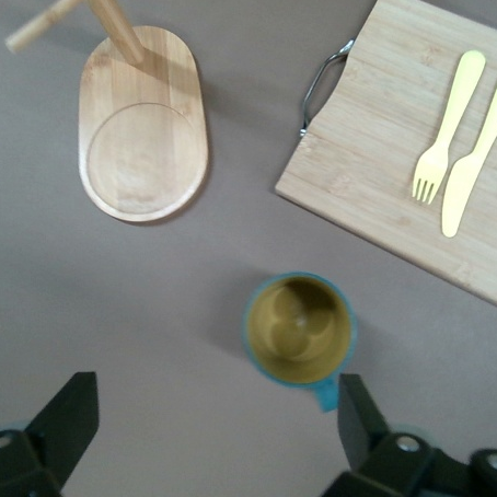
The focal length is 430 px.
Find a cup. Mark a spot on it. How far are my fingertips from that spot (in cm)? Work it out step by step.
Where the fingertips would meet: at (217, 399), depth ≈ 16.4 cm
Cup: at (300, 324), depth ≈ 38.6 cm
Ahead = object depth − fingertip depth = 38.6 − 16.4 = 22.2 cm
Right of the fingertips ≈ 6.1 cm
Down from the fingertips ≈ 1.6 cm
Distance = √(ahead² + right² + down²) = √(22.2² + 6.1² + 1.6²) = 23.1 cm
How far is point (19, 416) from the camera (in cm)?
41.8
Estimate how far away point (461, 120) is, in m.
0.394
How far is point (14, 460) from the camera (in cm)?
9.8
